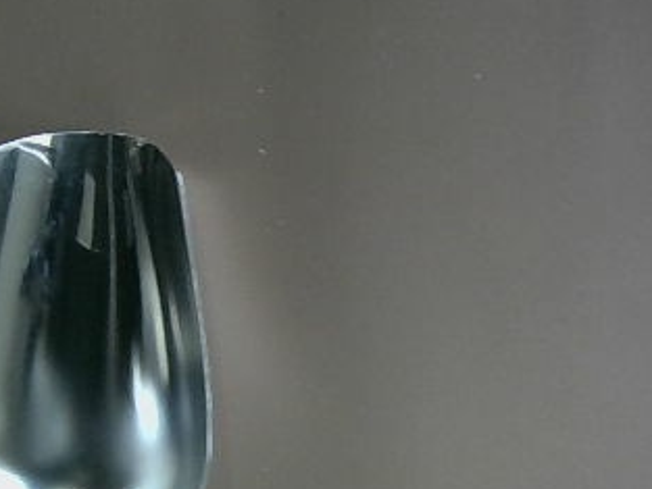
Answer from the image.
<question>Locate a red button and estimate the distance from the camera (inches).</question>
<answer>Not visible</answer>
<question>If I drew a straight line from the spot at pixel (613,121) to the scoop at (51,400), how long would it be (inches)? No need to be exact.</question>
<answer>8</answer>
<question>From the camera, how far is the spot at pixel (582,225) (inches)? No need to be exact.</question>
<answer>12</answer>
